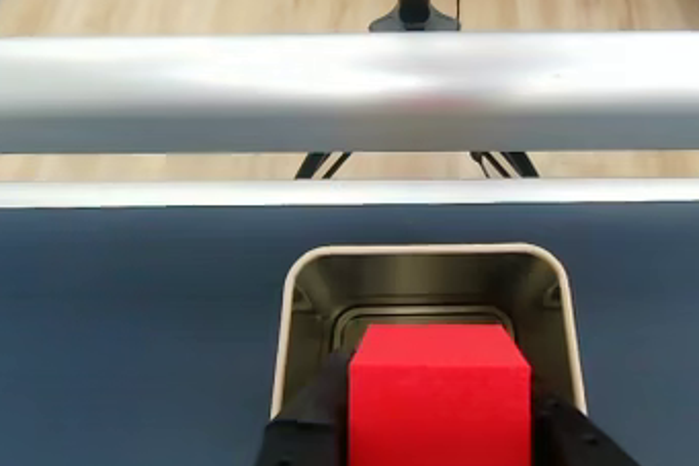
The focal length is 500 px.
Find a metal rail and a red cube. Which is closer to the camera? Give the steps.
Metal rail: pixel (429, 93), depth ≈ 17.4 cm
Red cube: pixel (437, 436), depth ≈ 11.1 cm
Depths: 11.1 < 17.4
Closer: red cube
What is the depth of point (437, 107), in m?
0.175
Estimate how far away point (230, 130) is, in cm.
18.2
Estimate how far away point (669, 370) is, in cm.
22.3
